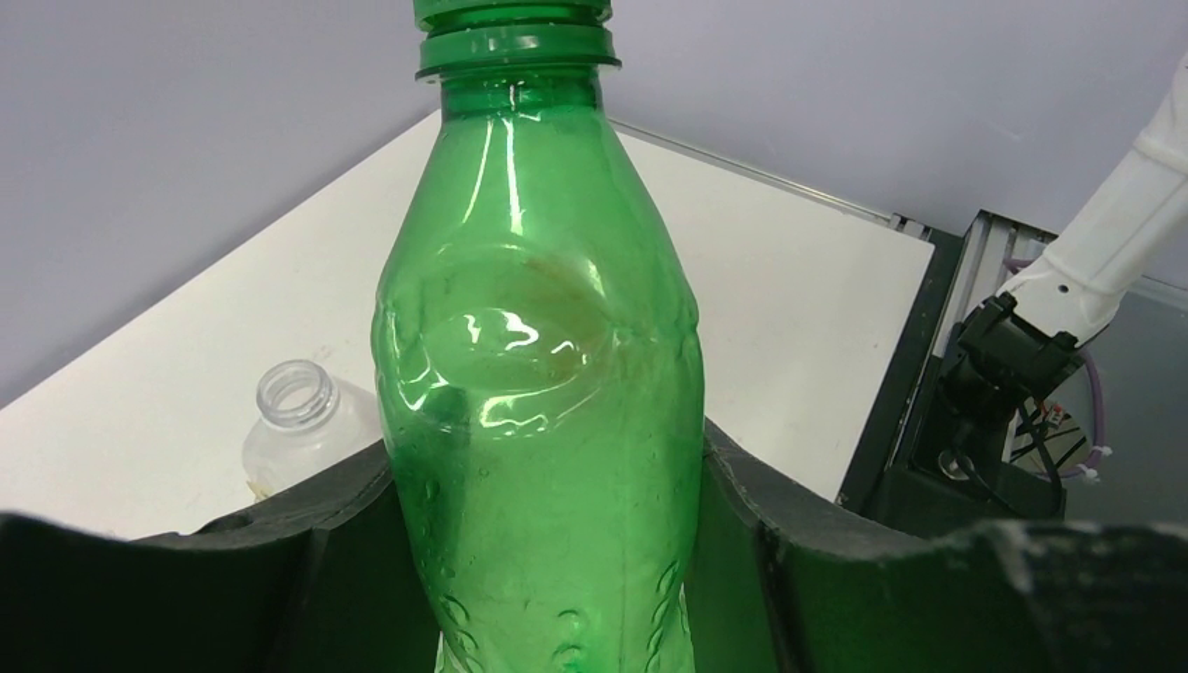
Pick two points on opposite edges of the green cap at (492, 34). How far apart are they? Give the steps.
Physical size: about 2.5 cm
Edges: (427, 38), (604, 28)
Size in pixels = sqrt((604 - 427)^2 + (38 - 28)^2) = 177 px
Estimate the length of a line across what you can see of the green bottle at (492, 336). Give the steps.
Physical size: about 5.0 cm
Edges: (373, 336), (696, 336)
Size in pixels = 696 - 373 = 323 px
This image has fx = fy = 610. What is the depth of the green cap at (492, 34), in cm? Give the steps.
Depth = focal length * physical size / size in pixels = 610 * 2.5 / 177 = 8.6 cm
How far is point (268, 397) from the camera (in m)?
0.313
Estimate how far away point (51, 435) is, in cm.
54.8
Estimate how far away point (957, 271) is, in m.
0.704
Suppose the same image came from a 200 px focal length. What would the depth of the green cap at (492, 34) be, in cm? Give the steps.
Depth = focal length * physical size / size in pixels = 200 * 2.5 / 177 = 2.8 cm
